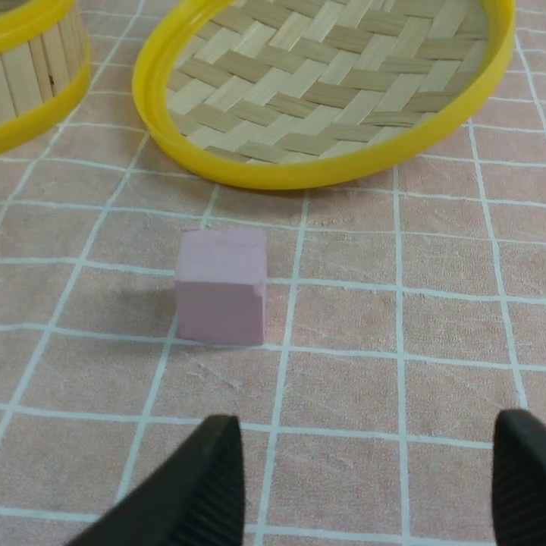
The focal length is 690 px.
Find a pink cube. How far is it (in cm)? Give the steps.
Pixel: (221, 260)
Opposite edges: (221, 229), (221, 344)
Span in the image = 344 - 229 = 115 px
Actual span ≈ 4.8 cm
Depth = focal length * actual span / span in the image = 690 * 4.8 / 115 = 28.8 cm
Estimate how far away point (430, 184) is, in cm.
38.0
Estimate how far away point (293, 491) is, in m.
0.24
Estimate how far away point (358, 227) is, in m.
0.35
